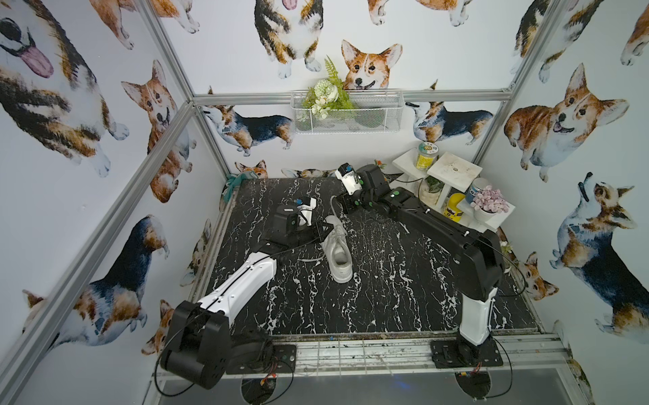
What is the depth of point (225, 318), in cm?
42.3
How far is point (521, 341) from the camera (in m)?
0.793
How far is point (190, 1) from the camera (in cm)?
73.3
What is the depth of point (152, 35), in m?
0.761
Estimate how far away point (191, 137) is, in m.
0.941
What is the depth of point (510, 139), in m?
1.005
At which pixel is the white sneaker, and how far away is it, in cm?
(337, 245), 89.9 cm
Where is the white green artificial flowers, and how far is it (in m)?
(328, 93), 0.790 m
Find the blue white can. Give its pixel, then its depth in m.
(478, 185), 0.872 m
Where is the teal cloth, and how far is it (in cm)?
(233, 180), 120.7 cm
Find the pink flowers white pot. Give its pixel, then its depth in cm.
(490, 201), 80.4 cm
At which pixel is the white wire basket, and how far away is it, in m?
(386, 113), 0.870 m
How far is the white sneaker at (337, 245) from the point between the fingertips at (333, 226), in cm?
10.6
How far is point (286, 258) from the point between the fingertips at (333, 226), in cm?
22.8
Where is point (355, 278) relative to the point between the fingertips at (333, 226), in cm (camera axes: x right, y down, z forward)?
7.8, 19.7, 9.1
